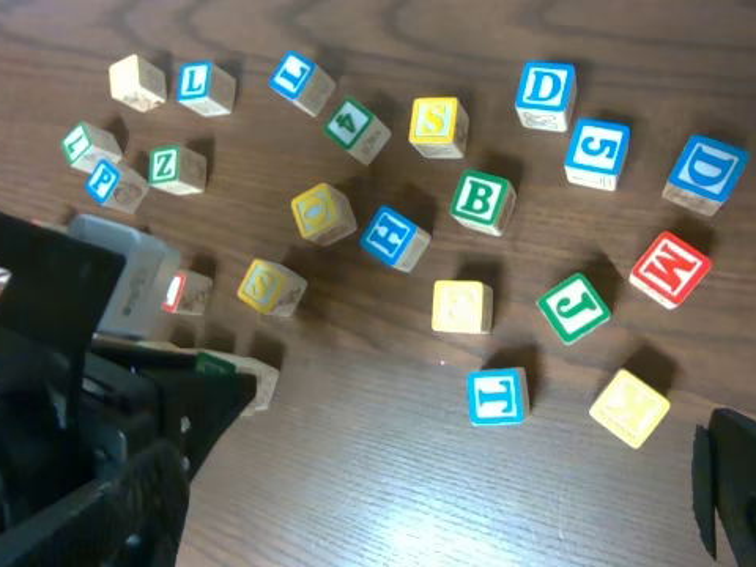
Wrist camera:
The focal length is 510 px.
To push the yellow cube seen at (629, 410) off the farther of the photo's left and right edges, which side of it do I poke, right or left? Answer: right
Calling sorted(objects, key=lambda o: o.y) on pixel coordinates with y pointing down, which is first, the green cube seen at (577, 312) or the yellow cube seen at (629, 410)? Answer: the green cube
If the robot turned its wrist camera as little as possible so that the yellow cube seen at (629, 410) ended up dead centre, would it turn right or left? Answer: right
